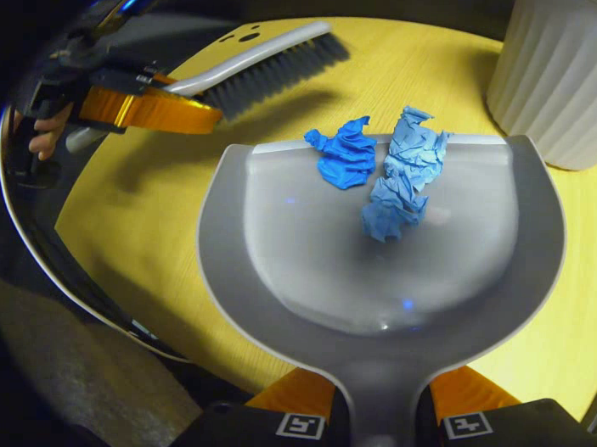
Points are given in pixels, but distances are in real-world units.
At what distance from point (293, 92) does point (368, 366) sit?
1.262ft

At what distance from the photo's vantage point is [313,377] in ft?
0.347

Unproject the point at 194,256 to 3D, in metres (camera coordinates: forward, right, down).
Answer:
(0.285, -0.118, 0.039)

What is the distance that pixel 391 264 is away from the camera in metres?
0.148

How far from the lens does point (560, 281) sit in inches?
6.30

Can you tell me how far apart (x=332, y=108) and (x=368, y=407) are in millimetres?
344

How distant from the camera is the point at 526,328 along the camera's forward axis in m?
0.158

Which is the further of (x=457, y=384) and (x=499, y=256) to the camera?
(x=499, y=256)

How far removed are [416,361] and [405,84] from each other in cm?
37.2

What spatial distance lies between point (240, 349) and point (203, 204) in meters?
0.162

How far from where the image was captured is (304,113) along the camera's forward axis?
1.078ft

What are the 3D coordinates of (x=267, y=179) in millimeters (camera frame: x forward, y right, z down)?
(191, -23, -35)

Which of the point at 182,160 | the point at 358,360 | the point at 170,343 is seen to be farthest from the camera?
the point at 182,160

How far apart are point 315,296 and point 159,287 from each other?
0.222 meters

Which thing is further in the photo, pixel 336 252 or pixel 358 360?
pixel 336 252

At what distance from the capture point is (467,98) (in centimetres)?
27.5

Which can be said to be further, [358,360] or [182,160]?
[182,160]

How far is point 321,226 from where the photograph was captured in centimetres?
16.8

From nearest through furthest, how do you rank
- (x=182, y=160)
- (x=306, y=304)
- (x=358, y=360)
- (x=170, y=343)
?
(x=358, y=360)
(x=306, y=304)
(x=170, y=343)
(x=182, y=160)

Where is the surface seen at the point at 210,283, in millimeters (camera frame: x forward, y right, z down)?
(130, -46, 33)

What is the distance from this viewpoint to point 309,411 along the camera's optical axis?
0.077 metres

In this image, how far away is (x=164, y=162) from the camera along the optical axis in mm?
370

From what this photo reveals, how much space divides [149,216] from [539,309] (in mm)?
402
